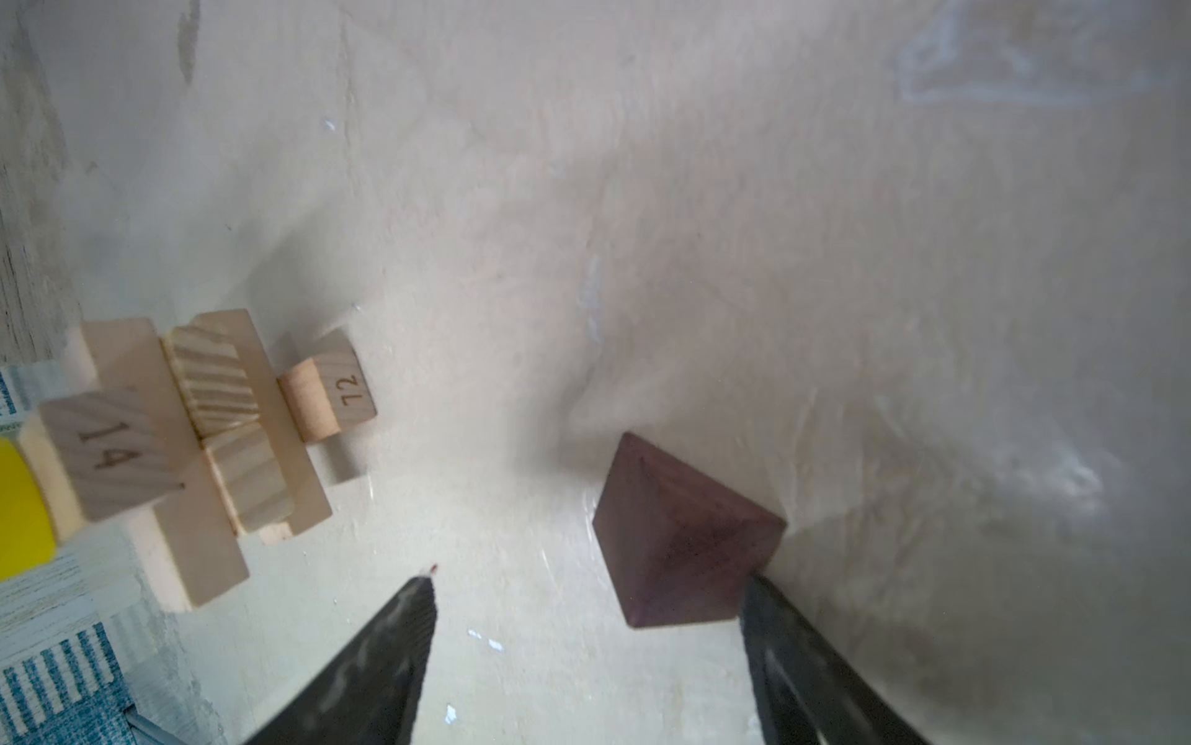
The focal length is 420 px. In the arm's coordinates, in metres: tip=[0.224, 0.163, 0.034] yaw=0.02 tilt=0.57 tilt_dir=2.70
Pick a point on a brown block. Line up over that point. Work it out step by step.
Brown block: at (684, 536)
Where the gripper would land: (607, 575)
Offset right in the picture ≈ 0.019 m
Offset up in the picture ≈ 0.018 m
Picture right, in the arm's axes = (cos(yaw), sin(yaw)) = (cos(0.02), sin(0.02)) = (1.000, 0.020)
Picture up, in the arm's axes = (-sin(yaw), cos(yaw)) = (-0.020, 1.000)
Move = offset right · picture right + offset up · picture up = 0.019 · (1.000, 0.020) + 0.018 · (-0.020, 1.000) = (0.019, 0.018) m
New position = tip + move = (0.224, 0.163) + (0.019, 0.018) = (0.243, 0.181) m
Distance to move = √(0.019² + 0.018²) = 0.026 m
Lined up before moving (within 0.02 m)? 0.026 ≥ 0.02, so no
